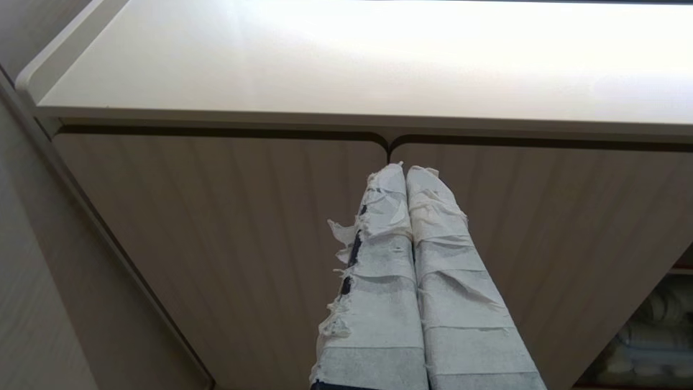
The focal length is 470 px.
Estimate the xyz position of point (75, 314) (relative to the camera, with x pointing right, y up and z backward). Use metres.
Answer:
(-0.412, -0.183, -0.732)

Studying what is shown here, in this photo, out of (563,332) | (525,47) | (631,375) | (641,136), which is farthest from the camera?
(631,375)

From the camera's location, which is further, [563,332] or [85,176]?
[563,332]

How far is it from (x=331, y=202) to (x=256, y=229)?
129 millimetres

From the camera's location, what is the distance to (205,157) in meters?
0.58

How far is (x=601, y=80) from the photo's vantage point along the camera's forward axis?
547 mm

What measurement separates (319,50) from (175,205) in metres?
0.28

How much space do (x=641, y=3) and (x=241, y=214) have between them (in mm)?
646

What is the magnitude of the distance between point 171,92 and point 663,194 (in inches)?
23.45

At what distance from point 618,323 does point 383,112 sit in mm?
588

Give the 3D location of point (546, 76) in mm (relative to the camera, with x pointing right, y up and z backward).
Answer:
(238, 141, -558)

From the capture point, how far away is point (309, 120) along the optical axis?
0.53m

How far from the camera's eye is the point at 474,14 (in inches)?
26.19

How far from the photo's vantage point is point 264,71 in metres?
0.58

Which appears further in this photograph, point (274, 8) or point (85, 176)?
point (274, 8)

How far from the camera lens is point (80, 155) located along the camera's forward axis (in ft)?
1.97

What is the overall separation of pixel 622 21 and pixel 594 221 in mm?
280

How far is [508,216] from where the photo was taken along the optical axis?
2.005 ft

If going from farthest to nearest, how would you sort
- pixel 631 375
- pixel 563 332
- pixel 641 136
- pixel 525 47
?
pixel 631 375, pixel 563 332, pixel 525 47, pixel 641 136

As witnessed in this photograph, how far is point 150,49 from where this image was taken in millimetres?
631

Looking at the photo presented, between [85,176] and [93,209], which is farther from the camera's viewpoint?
[93,209]

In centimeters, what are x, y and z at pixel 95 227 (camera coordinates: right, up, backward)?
(-39.4, -5.1, -75.9)

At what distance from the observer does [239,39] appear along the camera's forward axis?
64.2 cm
